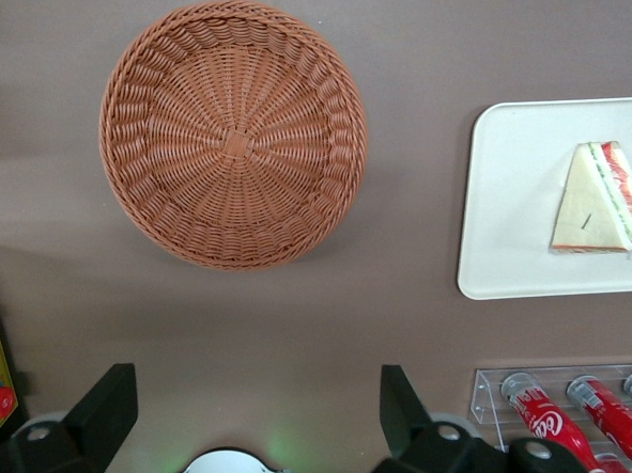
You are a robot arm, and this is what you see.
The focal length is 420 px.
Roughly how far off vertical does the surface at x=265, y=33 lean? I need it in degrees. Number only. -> 24
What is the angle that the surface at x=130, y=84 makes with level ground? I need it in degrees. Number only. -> 59
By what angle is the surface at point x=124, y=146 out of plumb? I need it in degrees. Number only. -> 30
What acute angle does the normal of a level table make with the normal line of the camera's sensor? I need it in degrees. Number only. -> 21
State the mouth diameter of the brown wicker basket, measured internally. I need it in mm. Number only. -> 275
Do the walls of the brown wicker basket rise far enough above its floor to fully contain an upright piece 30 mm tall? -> yes
